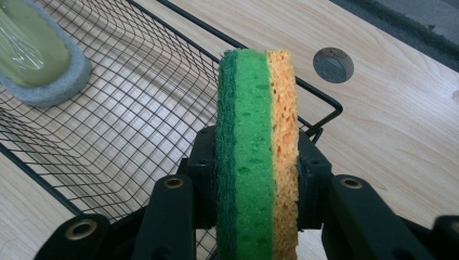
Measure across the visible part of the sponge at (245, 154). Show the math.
True span ≈ 2.7 cm
Endpoints: (217, 154), (297, 154)
Apparent span = 297 - 217 = 80 px
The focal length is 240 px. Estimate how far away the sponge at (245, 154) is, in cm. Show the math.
Distance = focal length · true span / apparent span = 240 · 2.7 / 80 = 8.1 cm
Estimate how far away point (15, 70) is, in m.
0.216
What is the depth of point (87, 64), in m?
0.250
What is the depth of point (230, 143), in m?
0.076
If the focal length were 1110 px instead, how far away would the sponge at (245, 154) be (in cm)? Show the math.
Distance = focal length · true span / apparent span = 1110 · 2.7 / 80 = 37.5 cm
